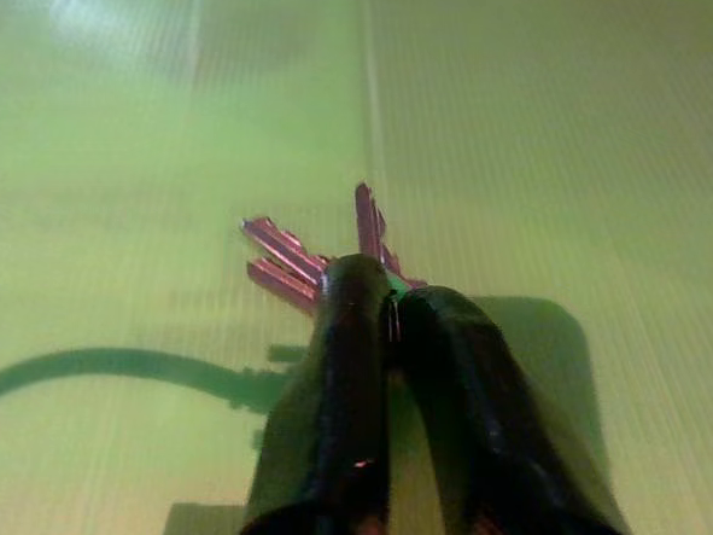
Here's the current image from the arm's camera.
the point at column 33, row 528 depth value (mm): 101
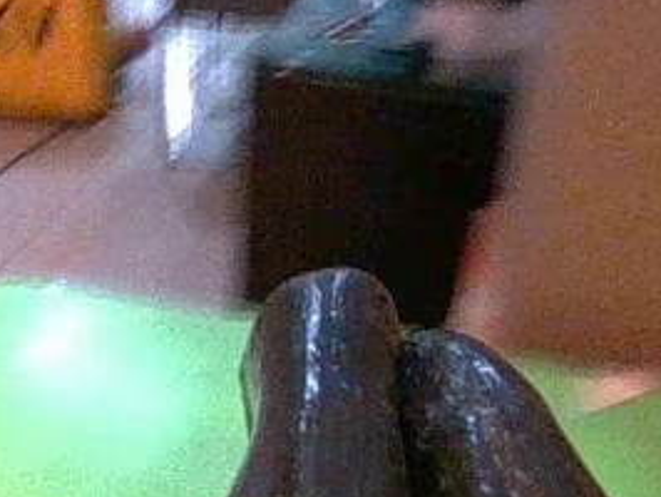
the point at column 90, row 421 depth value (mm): 443
